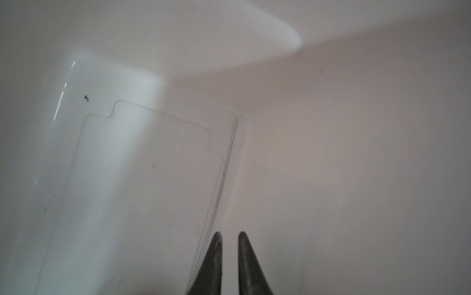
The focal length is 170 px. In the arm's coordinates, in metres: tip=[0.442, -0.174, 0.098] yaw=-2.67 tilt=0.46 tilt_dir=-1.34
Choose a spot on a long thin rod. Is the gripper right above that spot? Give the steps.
Long thin rod: pixel (227, 163)
Going straight down, the gripper lands at: (219, 194)
Gap right in the picture ≈ 0.008 m
Gap up in the picture ≈ 0.032 m
Picture right, in the arm's axes = (cos(yaw), sin(yaw)) = (cos(-2.67), sin(-2.67)) = (-0.891, -0.454)
Picture up, in the arm's axes = (-sin(yaw), cos(yaw)) = (0.454, -0.891)
Move = gap right · picture right + gap up · picture up = 0.008 · (-0.891, -0.454) + 0.032 · (0.454, -0.891) = (0.007, -0.032) m
Target = tip + move = (0.442, -0.174) + (0.007, -0.032) = (0.449, -0.206) m
Distance to move = √(0.007² + (-0.032)²) = 0.033 m
Lined up (within 0.02 m)? 0.033 ≥ 0.02, so no
